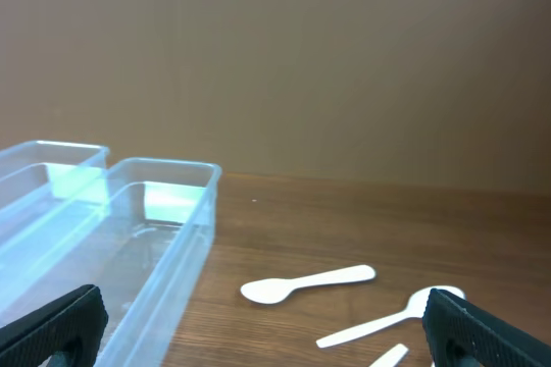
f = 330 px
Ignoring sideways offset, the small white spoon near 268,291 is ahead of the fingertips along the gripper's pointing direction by 20.2 cm.
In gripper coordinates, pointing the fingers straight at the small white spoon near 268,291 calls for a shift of 0.4 cm to the right and 18.2 cm down.
